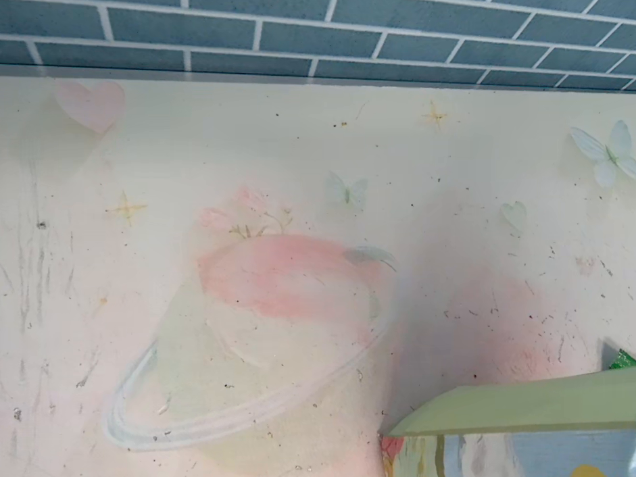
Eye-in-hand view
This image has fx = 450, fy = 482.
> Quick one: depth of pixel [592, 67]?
57.0 centimeters
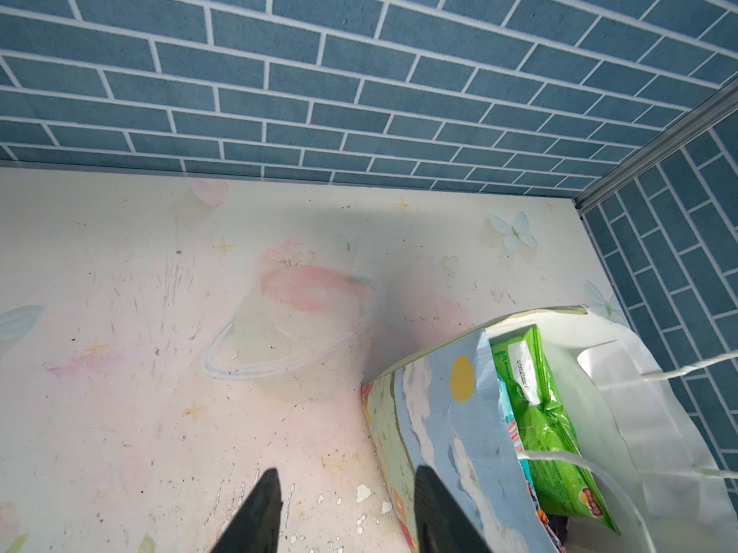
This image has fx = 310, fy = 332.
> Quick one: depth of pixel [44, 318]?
33.8 centimeters
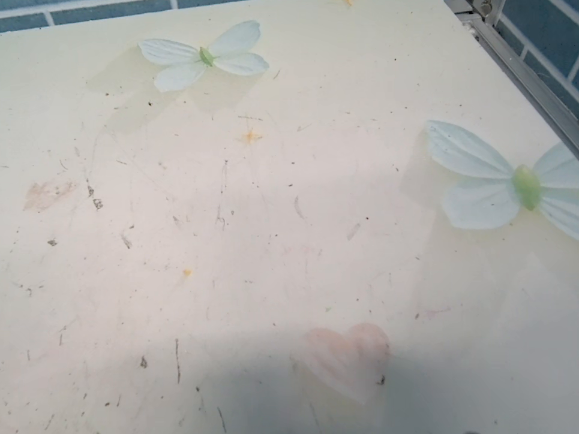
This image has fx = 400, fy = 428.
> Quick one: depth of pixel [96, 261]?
20.0 centimeters
